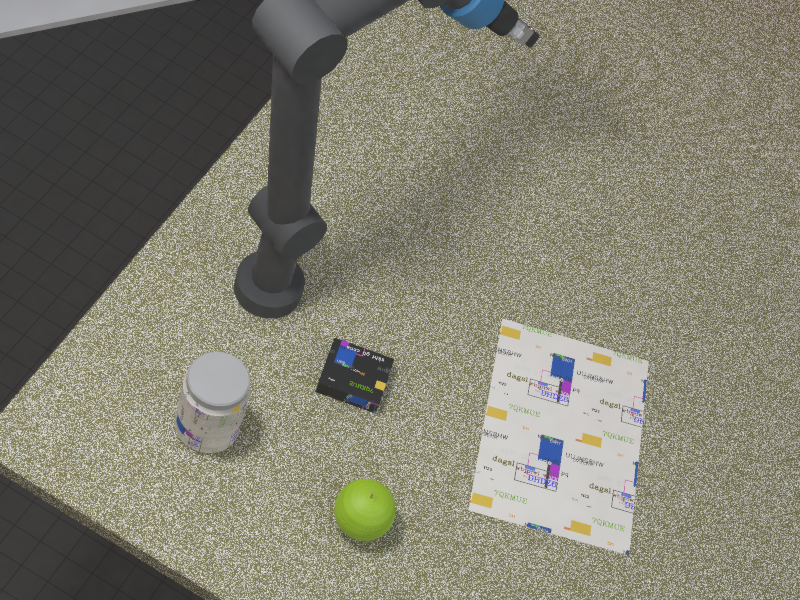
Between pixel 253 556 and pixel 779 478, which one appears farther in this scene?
pixel 779 478

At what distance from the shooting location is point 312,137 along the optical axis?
5.341ft

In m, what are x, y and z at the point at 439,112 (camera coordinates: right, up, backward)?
(0.058, 0.277, -2.179)

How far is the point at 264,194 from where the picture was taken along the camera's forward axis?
1.783 meters

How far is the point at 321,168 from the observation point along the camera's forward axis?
207.0cm

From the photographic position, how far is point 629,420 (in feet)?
6.409

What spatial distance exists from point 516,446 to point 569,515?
0.111 metres

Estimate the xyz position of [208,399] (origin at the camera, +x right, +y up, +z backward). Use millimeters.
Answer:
(-220, -114, -1692)

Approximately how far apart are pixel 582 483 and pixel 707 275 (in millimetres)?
417

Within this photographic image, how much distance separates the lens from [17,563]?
253.5cm

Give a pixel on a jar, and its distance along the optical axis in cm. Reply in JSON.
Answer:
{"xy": [212, 402], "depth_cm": 169.1}

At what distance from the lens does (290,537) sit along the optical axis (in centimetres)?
175.1

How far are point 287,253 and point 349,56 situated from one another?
514 mm

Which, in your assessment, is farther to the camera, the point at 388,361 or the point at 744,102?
the point at 744,102

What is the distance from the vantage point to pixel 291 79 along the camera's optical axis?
151.9 cm

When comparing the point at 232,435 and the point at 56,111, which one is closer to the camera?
the point at 232,435

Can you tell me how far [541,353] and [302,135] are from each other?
538 millimetres

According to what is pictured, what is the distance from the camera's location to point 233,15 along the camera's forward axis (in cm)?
335.1
